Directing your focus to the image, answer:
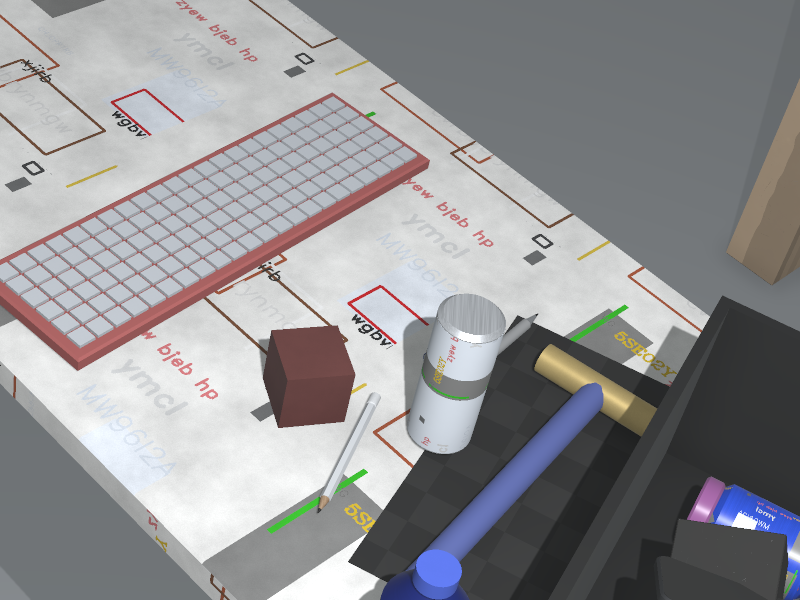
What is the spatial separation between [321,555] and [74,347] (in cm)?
26.6

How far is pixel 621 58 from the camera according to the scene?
3.329m

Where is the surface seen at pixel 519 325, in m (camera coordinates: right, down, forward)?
(0.104, 0.022, 1.423)

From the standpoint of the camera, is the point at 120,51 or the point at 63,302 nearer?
the point at 63,302

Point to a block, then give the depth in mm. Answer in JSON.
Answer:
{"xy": [308, 376], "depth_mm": 1268}

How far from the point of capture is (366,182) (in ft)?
4.976

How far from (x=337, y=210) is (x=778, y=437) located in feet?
1.467

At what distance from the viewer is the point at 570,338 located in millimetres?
1437

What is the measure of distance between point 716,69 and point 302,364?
2272 millimetres

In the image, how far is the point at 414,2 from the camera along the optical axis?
131.49 inches

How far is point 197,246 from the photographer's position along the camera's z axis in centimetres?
141.0

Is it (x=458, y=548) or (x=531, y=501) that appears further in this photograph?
(x=531, y=501)

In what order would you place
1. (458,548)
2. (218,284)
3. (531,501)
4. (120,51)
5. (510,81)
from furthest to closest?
1. (510,81)
2. (120,51)
3. (218,284)
4. (531,501)
5. (458,548)

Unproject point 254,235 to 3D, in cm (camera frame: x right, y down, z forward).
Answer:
(-12.8, -5.7, 143.9)

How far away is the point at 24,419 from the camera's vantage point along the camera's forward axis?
2.347 m

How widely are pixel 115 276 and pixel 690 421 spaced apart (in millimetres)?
488

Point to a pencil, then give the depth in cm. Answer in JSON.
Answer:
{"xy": [348, 450], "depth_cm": 128.3}

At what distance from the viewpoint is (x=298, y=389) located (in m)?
1.272

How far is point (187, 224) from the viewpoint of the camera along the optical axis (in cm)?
143.2
